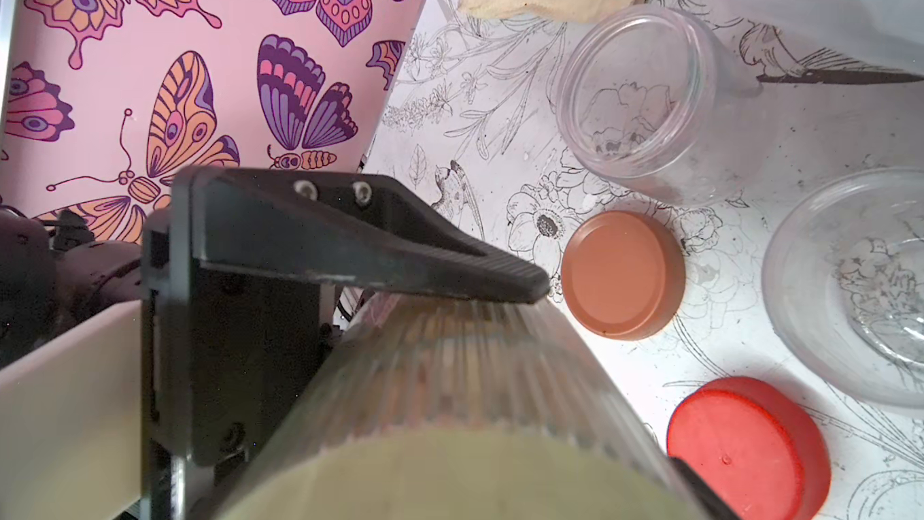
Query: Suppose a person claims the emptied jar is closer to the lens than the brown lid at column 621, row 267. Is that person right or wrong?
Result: right
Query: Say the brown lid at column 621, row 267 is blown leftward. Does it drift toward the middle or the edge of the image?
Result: the middle
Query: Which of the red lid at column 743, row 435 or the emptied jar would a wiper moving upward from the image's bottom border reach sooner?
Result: the red lid
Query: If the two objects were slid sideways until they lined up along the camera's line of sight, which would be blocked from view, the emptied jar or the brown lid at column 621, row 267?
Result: the brown lid
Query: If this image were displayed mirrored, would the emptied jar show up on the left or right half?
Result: left
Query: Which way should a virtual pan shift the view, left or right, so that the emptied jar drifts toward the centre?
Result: right
